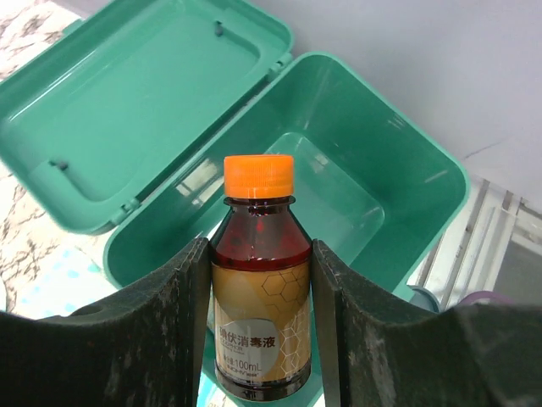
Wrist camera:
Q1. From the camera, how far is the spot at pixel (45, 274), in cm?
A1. It's 30.3 cm away.

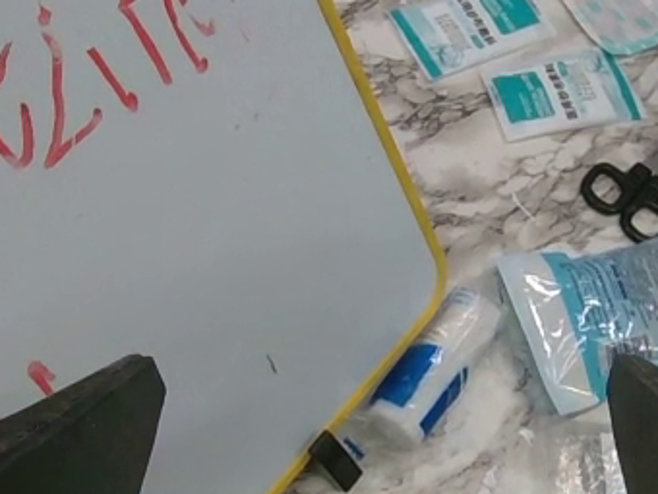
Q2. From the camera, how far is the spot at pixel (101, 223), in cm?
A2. It's 25.9 cm away.

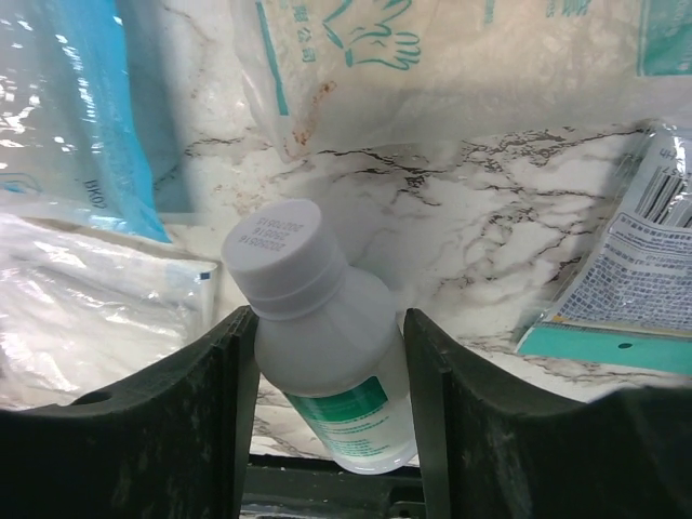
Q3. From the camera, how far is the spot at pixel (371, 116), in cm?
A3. It's 11.1 cm away.

